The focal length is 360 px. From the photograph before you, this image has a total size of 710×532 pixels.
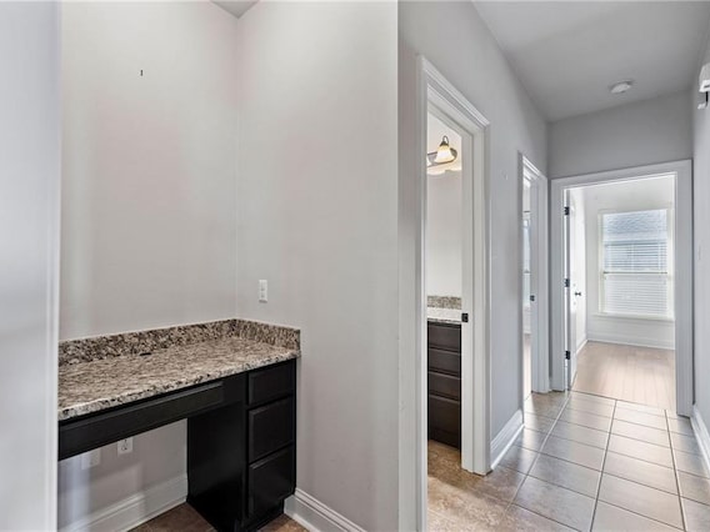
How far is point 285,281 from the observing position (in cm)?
185

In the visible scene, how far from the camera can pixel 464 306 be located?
7.48ft

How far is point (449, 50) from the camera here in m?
1.90

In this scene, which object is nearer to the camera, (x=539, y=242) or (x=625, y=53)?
(x=625, y=53)

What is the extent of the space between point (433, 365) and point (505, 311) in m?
0.64

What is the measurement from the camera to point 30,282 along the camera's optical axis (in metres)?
0.45

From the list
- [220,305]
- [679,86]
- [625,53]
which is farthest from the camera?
[679,86]

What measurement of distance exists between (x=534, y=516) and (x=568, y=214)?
3.06 m

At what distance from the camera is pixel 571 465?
7.77 feet

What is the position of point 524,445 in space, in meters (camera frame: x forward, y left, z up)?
(2.63, -1.20, -1.28)

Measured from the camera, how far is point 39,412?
0.46 meters

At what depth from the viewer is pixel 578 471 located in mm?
2297

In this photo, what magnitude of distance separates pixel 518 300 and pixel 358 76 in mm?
2113

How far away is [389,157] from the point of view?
1.47 meters

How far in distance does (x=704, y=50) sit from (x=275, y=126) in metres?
3.03

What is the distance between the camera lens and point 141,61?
172 centimetres

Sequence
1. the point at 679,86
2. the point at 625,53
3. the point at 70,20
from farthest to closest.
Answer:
the point at 679,86 → the point at 625,53 → the point at 70,20

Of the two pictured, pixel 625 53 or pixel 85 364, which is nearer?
pixel 85 364

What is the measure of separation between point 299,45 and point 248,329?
1.52 meters

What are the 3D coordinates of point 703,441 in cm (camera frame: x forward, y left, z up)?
(266, -244, -123)

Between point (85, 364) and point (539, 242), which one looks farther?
point (539, 242)

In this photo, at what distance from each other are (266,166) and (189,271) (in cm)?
71

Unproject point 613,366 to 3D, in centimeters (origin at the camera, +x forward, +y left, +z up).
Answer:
(477, -328, -128)
